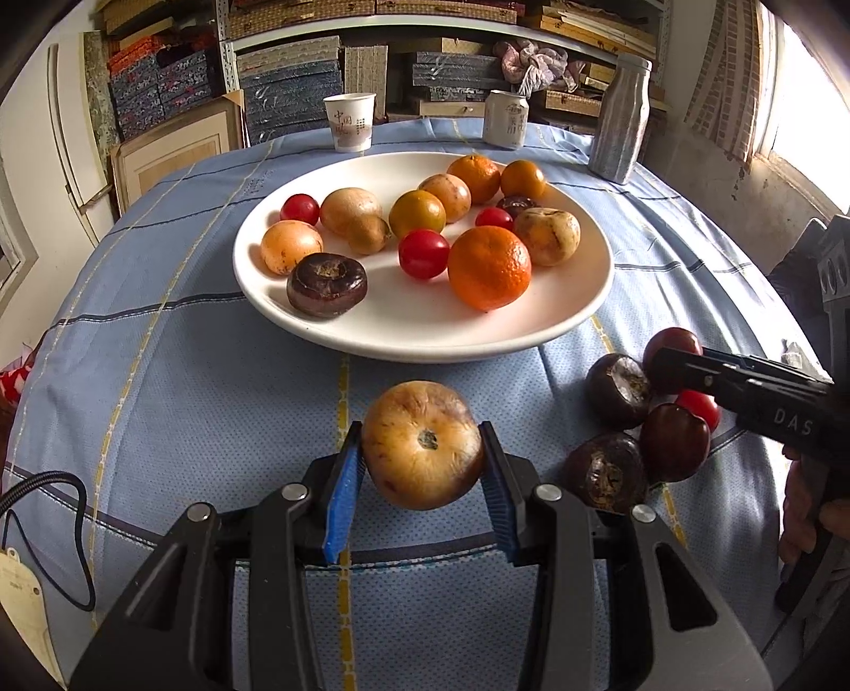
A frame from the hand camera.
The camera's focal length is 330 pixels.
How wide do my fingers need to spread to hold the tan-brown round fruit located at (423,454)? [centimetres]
3.8 centimetres.

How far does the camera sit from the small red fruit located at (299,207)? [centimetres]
20.9 centimetres.

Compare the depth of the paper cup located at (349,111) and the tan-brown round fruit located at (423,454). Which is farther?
The paper cup.

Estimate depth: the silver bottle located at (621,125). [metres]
0.308 metres.

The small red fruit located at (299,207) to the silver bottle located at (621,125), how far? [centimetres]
43.3 centimetres.

